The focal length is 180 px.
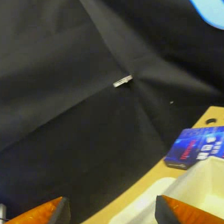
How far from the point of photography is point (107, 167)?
0.917 m

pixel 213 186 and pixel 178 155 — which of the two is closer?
pixel 213 186

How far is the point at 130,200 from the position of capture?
18.29 inches

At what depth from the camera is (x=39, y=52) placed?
0.801 meters

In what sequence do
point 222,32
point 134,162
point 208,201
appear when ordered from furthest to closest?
point 134,162, point 222,32, point 208,201

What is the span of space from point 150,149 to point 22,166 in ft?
2.338

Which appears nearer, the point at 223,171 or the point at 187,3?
the point at 223,171

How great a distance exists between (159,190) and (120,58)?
78.0 cm

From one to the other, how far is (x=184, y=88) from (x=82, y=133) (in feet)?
1.838

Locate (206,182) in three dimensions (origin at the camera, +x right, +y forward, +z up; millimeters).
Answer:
(187, 296, -156)

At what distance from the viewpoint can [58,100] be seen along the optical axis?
833 millimetres

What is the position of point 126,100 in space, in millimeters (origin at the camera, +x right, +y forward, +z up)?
(79, 977, 75)

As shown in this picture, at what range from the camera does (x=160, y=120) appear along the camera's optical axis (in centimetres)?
101.0

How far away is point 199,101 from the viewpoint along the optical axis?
0.812 metres

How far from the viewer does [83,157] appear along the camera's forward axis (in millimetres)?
866

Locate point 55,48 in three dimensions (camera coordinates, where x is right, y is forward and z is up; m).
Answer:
(-0.283, 0.835, 0.374)

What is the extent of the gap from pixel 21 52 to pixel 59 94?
1.037 ft

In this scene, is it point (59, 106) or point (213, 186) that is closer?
point (213, 186)

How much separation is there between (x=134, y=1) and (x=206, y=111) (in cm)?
69.8

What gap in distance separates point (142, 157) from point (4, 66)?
0.932m

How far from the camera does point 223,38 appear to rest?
50.8 cm

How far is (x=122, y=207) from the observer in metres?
0.451

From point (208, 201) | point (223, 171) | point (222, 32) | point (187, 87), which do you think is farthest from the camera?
point (187, 87)
